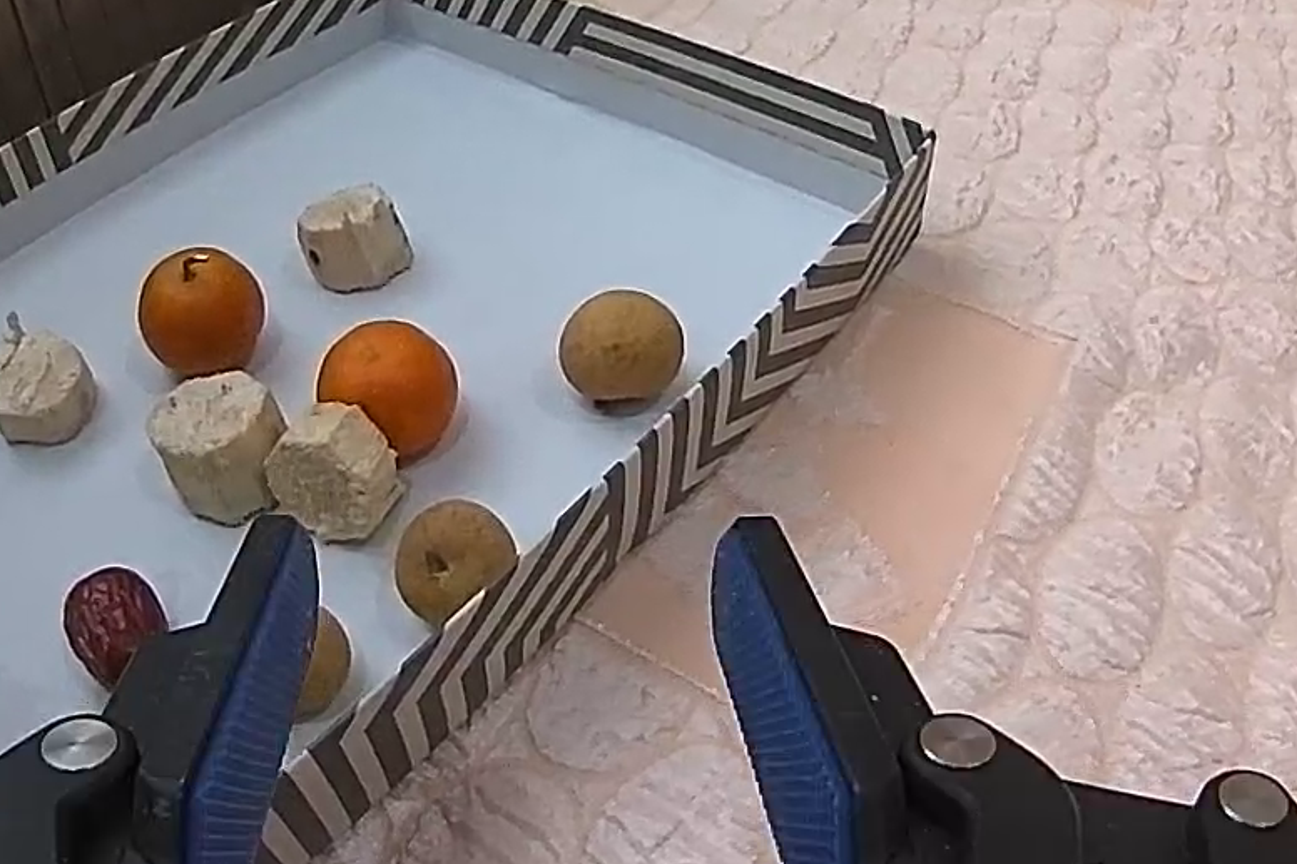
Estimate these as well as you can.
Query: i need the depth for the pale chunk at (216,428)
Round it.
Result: The depth is 22cm.
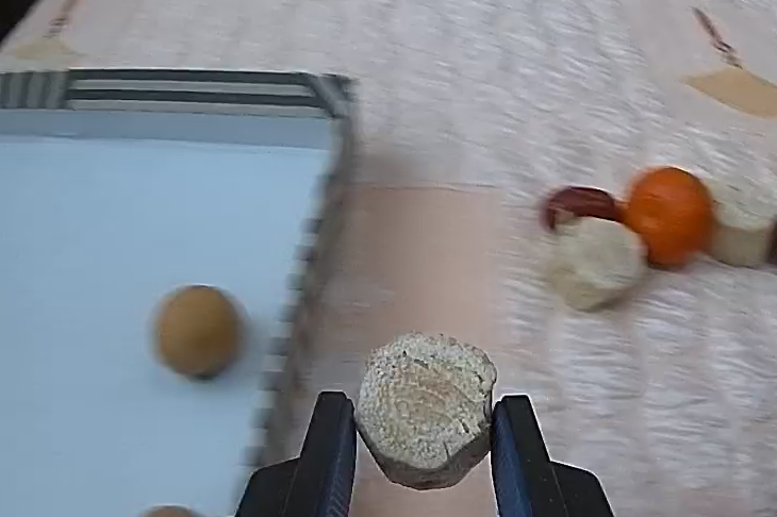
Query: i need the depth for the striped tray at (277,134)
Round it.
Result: The depth is 25cm.
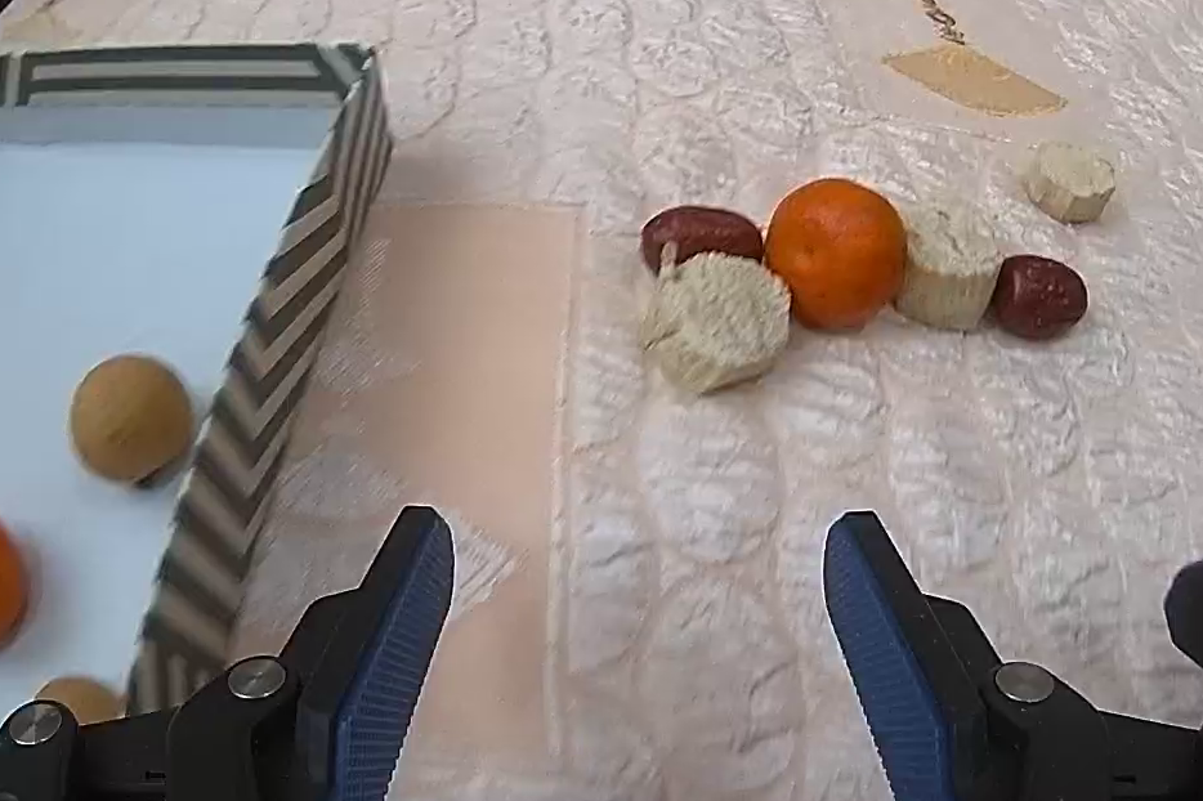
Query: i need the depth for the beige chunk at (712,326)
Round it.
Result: The depth is 17cm.
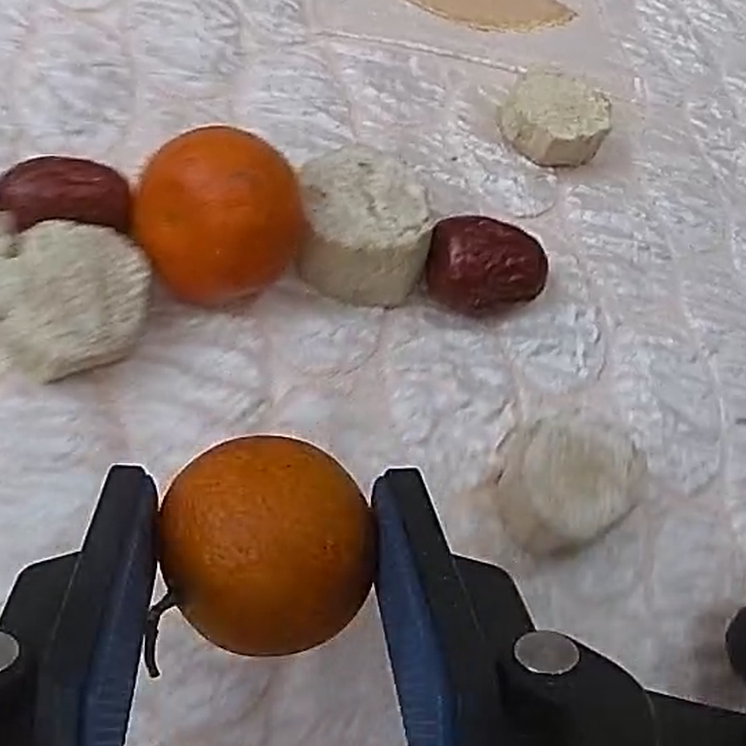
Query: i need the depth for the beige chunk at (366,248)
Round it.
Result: The depth is 17cm.
